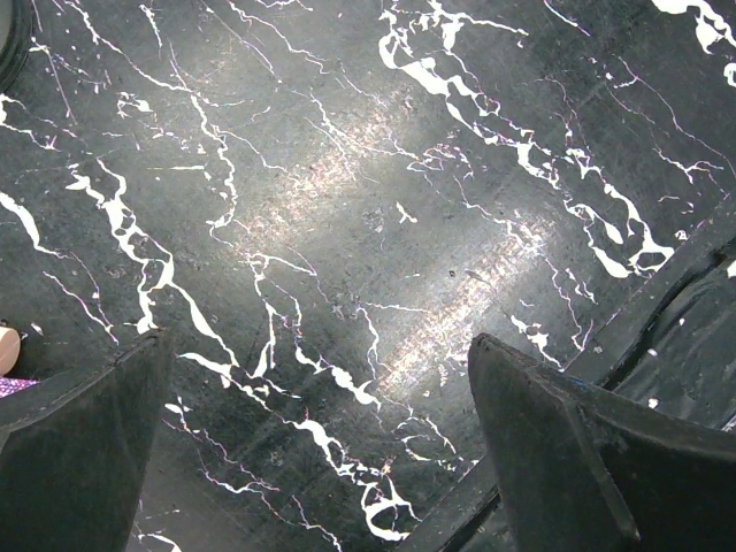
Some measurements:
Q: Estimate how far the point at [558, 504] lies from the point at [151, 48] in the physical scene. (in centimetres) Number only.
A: 30.1
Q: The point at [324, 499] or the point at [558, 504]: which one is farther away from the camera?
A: point at [324, 499]
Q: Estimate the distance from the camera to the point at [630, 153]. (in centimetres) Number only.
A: 31.5
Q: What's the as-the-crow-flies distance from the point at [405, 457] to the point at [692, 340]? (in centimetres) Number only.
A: 19.0
